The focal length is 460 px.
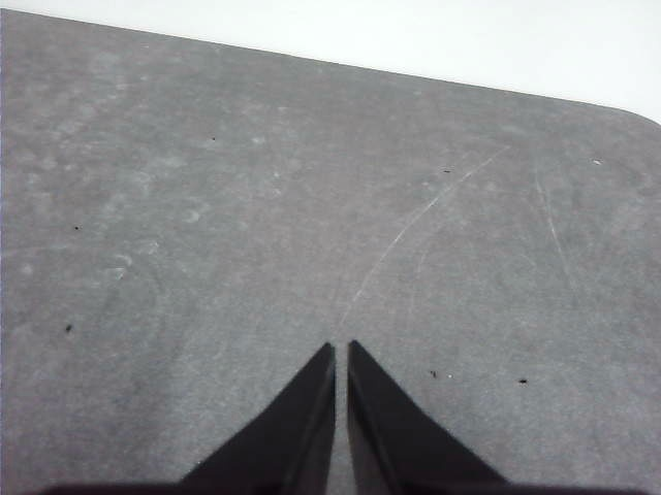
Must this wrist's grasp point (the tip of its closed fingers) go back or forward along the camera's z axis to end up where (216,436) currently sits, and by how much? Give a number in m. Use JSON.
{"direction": "forward", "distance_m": 0.087}

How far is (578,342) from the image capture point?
0.962 ft

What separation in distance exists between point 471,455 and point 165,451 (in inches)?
6.67

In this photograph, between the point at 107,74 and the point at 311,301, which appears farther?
the point at 107,74

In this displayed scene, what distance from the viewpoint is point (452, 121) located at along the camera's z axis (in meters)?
0.546

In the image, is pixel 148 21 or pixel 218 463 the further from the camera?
pixel 148 21

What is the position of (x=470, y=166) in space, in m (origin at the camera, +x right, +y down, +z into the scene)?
(0.130, -0.079, 0.461)

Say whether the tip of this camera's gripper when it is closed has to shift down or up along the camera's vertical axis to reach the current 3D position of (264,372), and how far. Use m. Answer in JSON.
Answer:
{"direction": "down", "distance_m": 0.036}

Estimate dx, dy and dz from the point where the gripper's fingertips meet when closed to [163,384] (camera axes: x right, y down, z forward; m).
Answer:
(-0.086, 0.037, 0.103)

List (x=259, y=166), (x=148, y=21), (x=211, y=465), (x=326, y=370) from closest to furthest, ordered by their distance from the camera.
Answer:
(x=211, y=465) < (x=326, y=370) < (x=259, y=166) < (x=148, y=21)

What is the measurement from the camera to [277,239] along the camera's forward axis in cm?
32.6

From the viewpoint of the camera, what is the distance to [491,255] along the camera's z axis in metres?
0.350

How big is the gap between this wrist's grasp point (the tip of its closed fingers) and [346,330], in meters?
0.149

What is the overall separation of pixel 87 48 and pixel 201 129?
22.8cm

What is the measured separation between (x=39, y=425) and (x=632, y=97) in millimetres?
748

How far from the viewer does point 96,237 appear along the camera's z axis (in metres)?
0.298

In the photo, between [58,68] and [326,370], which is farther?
[58,68]

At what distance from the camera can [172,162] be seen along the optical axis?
0.381m

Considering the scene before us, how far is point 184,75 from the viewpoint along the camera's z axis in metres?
0.525

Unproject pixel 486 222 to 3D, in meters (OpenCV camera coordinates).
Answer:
(0.122, -0.020, 0.384)

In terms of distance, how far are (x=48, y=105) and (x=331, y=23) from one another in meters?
0.351

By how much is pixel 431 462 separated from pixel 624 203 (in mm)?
465

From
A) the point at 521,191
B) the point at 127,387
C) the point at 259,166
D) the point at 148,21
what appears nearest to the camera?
the point at 127,387

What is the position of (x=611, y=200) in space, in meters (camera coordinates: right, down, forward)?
(0.262, -0.044, 0.449)

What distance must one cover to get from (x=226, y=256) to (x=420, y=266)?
133 millimetres

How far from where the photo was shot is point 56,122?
39.9 centimetres

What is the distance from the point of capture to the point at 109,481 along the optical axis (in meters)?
0.189
